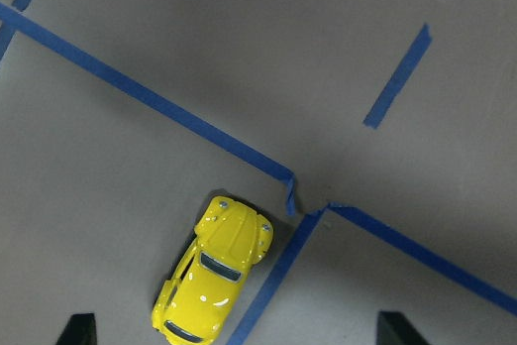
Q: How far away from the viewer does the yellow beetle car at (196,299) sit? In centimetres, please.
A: 29.0 centimetres or so.
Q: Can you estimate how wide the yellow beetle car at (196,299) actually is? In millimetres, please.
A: 42 millimetres, roughly.
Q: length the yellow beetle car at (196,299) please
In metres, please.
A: I'd say 0.106 metres.
